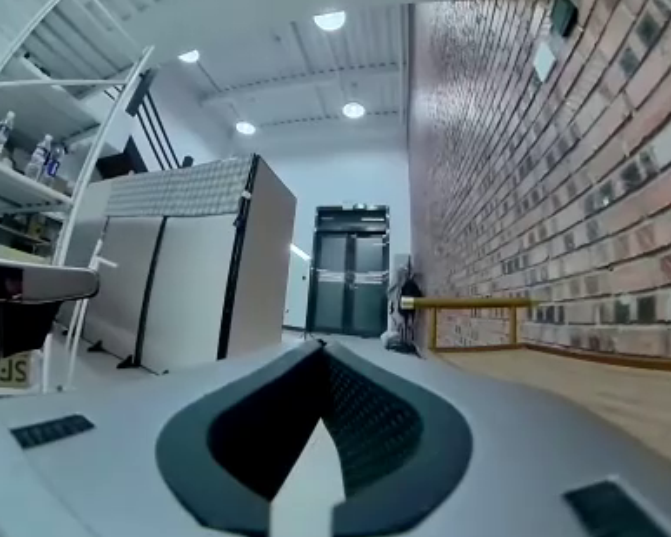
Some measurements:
Operator: From the camera's point of view, is the point at x=188, y=244 or the point at x=449, y=25 farther away?
Robot: The more distant is the point at x=188, y=244.
Operator: Please tell me the depth of the point at x=287, y=103 as seen from the camera.
Robot: It's roughly 5.82 m from the lens.
Operator: what depth is the point at x=239, y=99 at
Robot: About 5.59 m.
Operator: Looking at this photo, what's the depth of the point at x=112, y=96?
Robot: That's 2.63 m.
